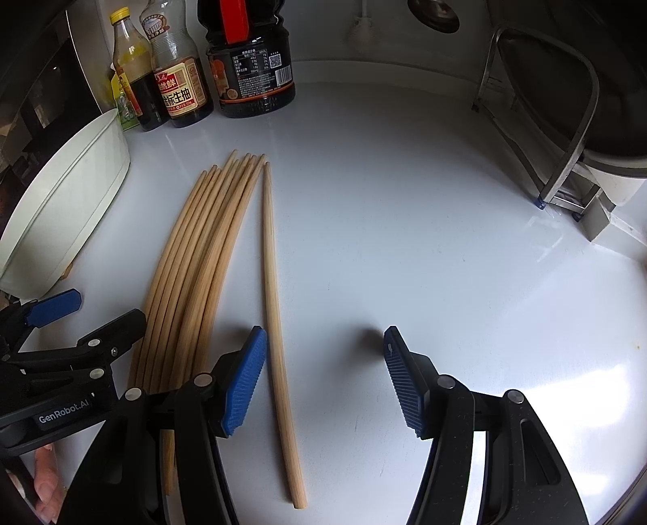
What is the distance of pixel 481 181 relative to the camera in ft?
0.60

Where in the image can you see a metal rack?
(558,133)

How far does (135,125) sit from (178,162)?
28.9 centimetres

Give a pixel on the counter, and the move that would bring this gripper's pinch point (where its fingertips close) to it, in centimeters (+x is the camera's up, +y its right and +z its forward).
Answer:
[404, 242], offset (5.7, 5.0, 2.3)

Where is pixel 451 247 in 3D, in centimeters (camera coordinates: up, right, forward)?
(1.9, 8.4, 15.0)

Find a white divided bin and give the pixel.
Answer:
[61, 202]

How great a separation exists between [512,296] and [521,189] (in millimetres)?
133

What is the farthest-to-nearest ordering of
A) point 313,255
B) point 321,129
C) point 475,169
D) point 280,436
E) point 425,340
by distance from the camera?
point 321,129 → point 475,169 → point 313,255 → point 425,340 → point 280,436

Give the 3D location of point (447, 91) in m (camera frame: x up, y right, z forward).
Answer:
(0.287, 0.190, 0.271)

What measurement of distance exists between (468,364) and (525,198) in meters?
0.18

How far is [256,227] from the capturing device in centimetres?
16.3

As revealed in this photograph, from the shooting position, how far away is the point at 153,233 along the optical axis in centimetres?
16.8

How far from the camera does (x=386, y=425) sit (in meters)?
0.10

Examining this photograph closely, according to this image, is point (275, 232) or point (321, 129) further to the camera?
point (321, 129)

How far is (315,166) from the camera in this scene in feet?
0.62

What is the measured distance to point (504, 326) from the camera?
0.402 feet

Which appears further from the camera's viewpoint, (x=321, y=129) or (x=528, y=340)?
(x=321, y=129)

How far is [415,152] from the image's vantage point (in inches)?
7.85

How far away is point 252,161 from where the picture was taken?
0.19m

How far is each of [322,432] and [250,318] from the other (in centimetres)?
7.2
